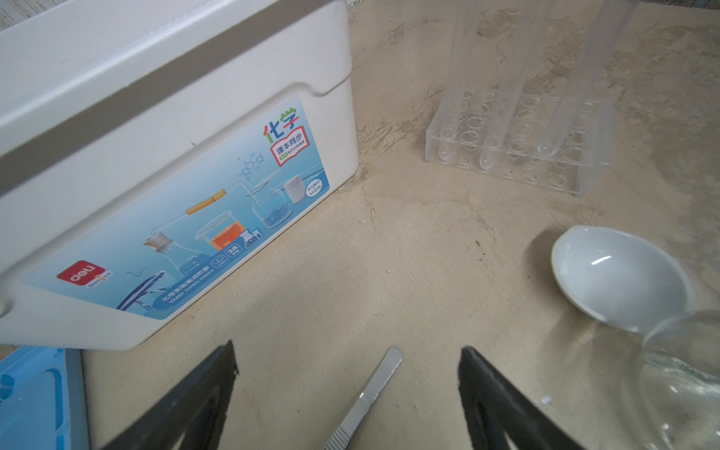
jaw tips to the small white bowl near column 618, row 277 forward along the approach axis: 67 mm
gripper lateral delta to the small white bowl: 180 mm to the right
